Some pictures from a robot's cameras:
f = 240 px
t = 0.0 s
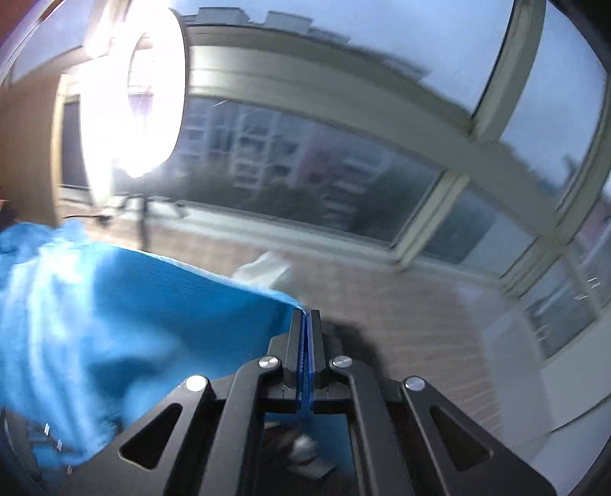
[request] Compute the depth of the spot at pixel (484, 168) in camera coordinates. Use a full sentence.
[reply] The camera is separated from the spot at pixel (484, 168) by 40.0 centimetres.
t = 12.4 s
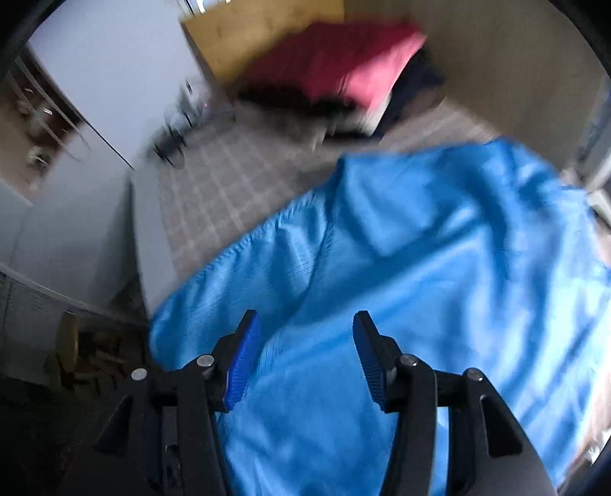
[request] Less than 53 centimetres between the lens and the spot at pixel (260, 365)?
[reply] yes
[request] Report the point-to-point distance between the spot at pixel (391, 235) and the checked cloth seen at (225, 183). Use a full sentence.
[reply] The straight-line distance between the spot at pixel (391, 235) and the checked cloth seen at (225, 183) is 27.7 centimetres.
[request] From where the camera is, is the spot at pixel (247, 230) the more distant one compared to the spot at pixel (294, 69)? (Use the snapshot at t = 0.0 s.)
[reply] yes
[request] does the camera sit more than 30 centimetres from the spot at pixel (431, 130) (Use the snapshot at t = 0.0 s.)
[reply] yes
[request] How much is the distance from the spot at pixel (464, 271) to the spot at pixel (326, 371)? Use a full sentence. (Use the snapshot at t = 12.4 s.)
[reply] The segment joining the spot at pixel (464, 271) and the spot at pixel (326, 371) has a length of 19.6 centimetres.
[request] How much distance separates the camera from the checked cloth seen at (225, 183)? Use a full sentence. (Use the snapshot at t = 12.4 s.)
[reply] The checked cloth seen at (225, 183) appears at a camera distance of 37.2 centimetres.
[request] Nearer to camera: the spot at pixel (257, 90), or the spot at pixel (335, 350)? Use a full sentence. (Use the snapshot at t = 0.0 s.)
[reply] Weighing the spot at pixel (257, 90) against the spot at pixel (335, 350) for camera distance, the nearer is the spot at pixel (335, 350).
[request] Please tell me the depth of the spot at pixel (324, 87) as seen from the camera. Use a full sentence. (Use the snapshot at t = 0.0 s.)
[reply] The distance between the lens and the spot at pixel (324, 87) is 31.6 centimetres.
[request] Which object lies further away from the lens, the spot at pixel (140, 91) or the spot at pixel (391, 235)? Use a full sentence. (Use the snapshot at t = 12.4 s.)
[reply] Ranking the spot at pixel (140, 91) and the spot at pixel (391, 235) by depth, the farther comes out as the spot at pixel (140, 91).
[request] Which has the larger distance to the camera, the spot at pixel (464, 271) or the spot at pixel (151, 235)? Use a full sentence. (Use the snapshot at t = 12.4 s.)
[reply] For the spot at pixel (464, 271) versus the spot at pixel (151, 235), the deeper object is the spot at pixel (151, 235).
